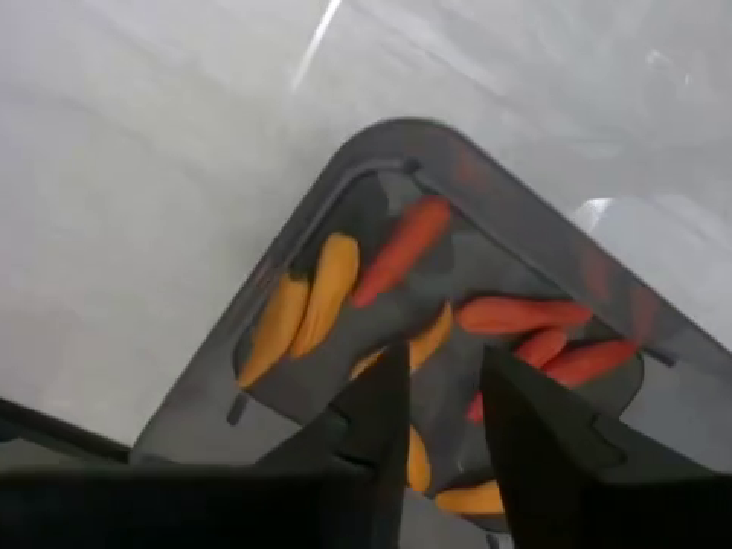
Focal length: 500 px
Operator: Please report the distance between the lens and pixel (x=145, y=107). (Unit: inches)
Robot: 8 in.
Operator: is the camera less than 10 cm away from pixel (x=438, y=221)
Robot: No.
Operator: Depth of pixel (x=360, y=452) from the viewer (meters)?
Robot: 0.06 m.
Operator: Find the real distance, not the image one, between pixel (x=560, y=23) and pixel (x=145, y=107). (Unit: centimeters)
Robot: 17 cm.
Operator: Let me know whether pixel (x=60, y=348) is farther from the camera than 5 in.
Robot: Yes.
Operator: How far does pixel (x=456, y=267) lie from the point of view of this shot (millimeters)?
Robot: 221 mm.
